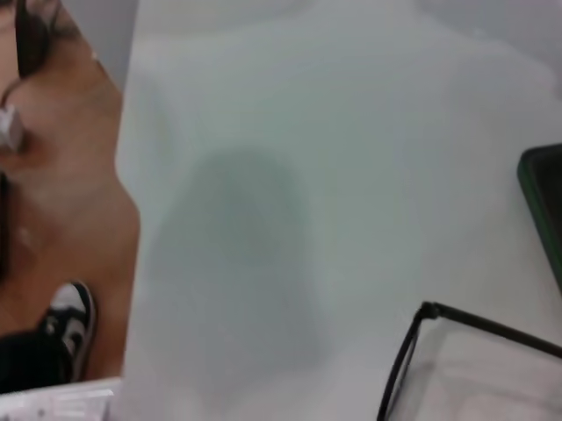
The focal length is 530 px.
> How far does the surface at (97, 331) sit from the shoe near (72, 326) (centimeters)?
Roughly 10.6 cm.
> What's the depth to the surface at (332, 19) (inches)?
Roughly 17.0 in.
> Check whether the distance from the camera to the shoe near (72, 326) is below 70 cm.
No.
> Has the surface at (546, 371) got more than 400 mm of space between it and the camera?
No.
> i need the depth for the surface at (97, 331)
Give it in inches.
Roughly 49.8 in.
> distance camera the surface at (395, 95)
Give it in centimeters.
Roughly 38.1 cm.
